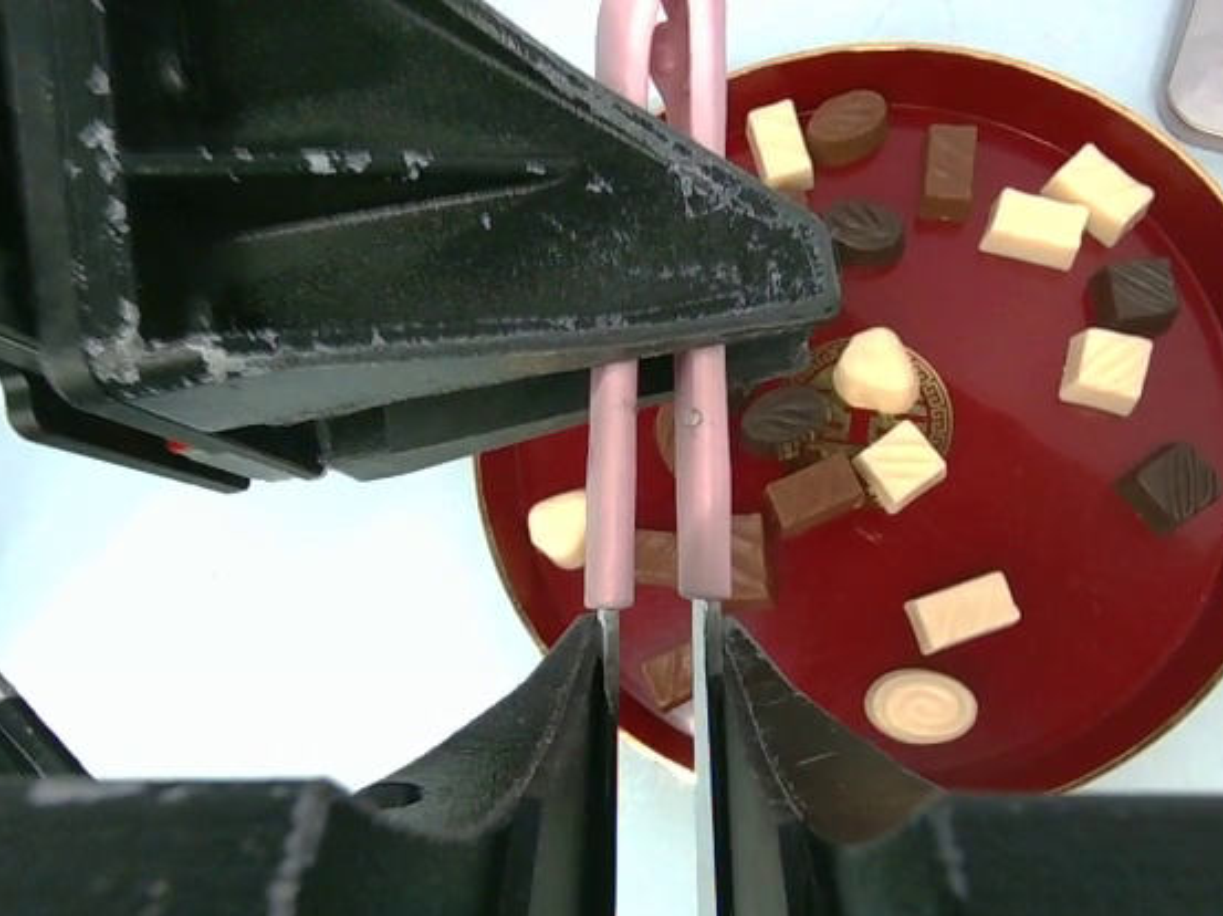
Prompt: Suppose the lens faces north horizontally: is the white block seen at (1036, 231) more to the west or east of the image centre?
Response: east

Prompt: If the robot turned its wrist camera as little as possible so that the white block seen at (1036, 231) just slipped out of view, would it turn right or left?
Response: left

